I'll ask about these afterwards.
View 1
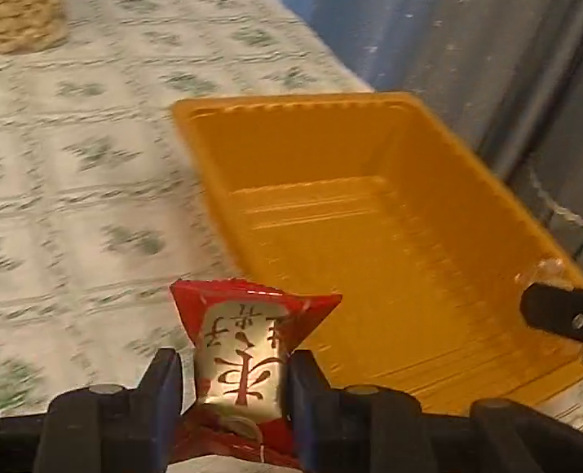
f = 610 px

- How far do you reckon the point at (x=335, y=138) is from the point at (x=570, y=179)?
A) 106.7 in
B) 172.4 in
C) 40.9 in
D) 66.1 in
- C
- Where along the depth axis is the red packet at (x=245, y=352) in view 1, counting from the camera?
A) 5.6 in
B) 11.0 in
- A
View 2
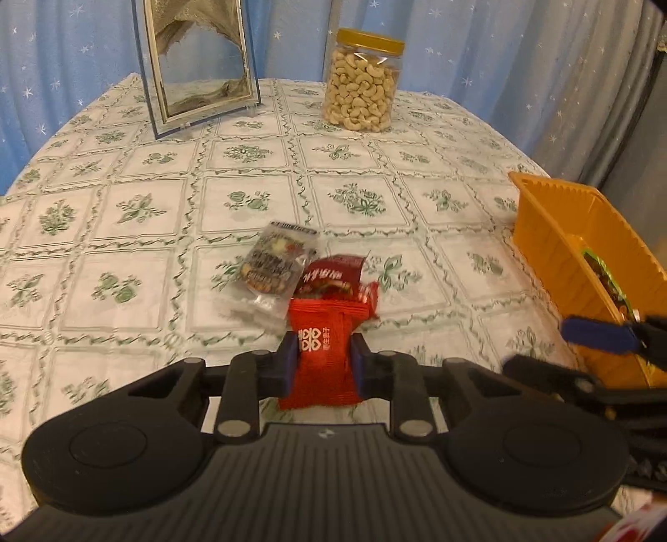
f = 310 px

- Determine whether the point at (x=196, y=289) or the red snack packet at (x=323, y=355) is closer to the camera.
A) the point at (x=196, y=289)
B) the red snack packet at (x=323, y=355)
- B
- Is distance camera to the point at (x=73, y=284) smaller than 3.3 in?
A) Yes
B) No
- B
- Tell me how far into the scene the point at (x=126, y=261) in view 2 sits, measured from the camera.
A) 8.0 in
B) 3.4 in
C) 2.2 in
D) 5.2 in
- A
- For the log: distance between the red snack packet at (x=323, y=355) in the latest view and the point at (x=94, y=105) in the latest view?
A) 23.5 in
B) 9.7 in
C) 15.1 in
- A
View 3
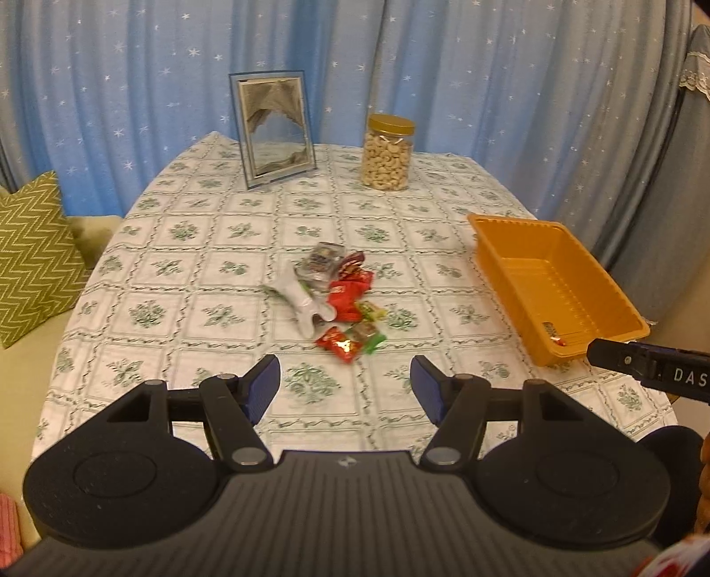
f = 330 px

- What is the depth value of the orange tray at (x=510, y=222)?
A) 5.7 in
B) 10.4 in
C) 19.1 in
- C
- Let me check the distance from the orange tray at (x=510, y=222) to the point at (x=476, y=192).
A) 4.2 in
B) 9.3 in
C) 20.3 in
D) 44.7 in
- B
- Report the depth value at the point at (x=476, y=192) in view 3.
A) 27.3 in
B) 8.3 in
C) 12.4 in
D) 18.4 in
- A
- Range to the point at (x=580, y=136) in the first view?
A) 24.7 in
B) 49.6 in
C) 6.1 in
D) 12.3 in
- B
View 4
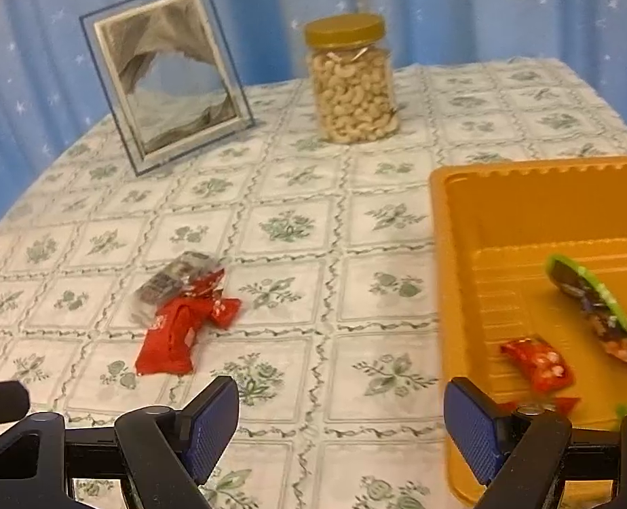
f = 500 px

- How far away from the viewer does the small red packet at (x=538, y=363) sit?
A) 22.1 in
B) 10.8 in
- B
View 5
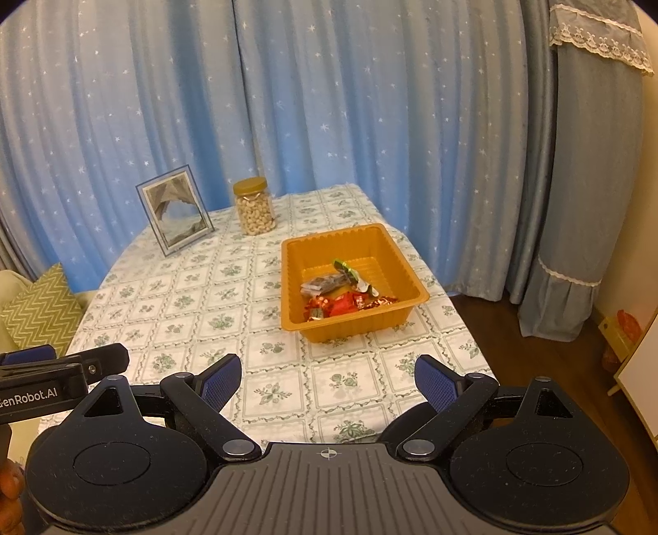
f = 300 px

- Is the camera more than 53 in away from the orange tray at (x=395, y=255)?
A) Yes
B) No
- B
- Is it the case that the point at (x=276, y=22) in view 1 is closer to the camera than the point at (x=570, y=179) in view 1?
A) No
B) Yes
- B
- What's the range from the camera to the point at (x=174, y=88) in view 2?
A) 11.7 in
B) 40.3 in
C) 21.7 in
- A
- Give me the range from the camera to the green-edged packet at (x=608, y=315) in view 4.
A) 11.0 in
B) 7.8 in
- A
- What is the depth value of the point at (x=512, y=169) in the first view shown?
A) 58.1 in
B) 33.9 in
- A
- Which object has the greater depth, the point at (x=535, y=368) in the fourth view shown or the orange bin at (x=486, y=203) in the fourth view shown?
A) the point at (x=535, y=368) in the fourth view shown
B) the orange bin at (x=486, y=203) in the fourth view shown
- B
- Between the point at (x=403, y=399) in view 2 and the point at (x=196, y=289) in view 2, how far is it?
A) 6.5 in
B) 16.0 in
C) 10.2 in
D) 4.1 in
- A
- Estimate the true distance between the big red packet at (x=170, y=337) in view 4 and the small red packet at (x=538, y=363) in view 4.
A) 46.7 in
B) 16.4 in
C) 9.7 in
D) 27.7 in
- C
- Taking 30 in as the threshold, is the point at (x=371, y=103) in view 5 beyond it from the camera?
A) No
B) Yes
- B
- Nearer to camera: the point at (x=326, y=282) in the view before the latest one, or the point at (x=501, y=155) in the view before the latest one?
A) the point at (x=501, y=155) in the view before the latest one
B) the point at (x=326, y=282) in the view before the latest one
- B
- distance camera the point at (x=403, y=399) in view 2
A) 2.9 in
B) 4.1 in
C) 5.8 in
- A
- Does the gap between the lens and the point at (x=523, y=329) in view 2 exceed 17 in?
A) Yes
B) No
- B
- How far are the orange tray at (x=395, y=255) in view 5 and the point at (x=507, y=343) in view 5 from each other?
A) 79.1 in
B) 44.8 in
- B
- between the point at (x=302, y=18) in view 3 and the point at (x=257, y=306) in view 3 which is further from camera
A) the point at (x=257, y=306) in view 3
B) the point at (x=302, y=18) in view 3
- B
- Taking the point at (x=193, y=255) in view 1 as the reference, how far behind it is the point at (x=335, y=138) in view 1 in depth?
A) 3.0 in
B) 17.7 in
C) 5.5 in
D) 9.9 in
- A
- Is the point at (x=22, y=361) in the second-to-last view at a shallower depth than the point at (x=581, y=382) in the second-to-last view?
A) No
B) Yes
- A
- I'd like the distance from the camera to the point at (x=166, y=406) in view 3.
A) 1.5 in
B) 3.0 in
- B
